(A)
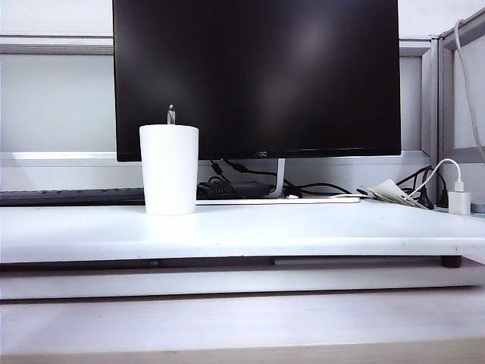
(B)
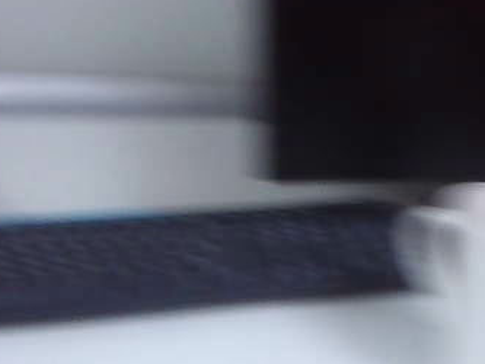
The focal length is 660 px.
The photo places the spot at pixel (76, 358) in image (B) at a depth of 42.0 cm.
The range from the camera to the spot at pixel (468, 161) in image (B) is 49.5 cm.
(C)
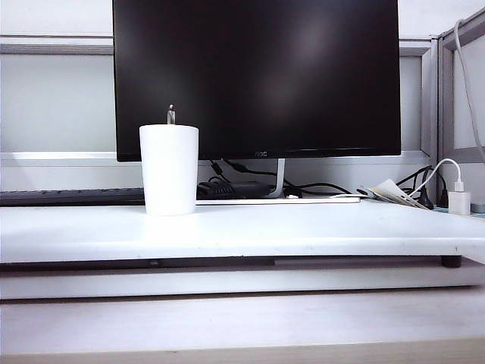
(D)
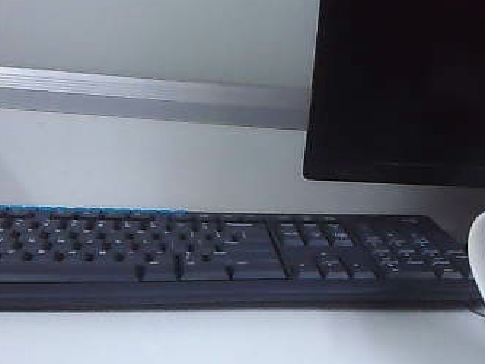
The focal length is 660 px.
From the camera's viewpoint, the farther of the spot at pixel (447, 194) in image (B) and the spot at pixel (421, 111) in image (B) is the spot at pixel (447, 194) in image (B).
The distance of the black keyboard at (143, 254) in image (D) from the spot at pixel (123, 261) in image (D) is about 1.7 cm.
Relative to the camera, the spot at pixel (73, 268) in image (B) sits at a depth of 48.1 cm.
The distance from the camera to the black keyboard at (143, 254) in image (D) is 44.5 cm.
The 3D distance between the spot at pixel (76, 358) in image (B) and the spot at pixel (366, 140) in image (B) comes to 25.1 cm.
